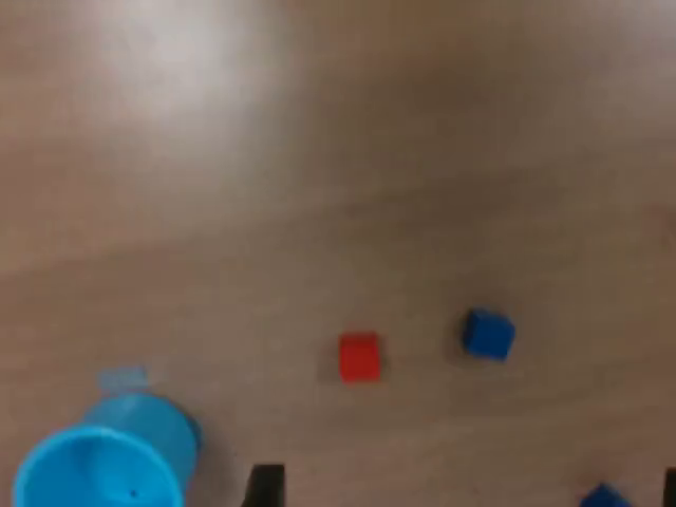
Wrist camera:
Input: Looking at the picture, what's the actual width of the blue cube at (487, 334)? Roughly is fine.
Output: 0.03 m
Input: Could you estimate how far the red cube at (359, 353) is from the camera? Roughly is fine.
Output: 0.41 m
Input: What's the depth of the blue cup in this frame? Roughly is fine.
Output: 0.43 m
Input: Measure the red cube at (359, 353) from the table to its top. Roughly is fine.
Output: 0.03 m
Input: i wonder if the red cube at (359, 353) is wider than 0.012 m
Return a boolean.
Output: true
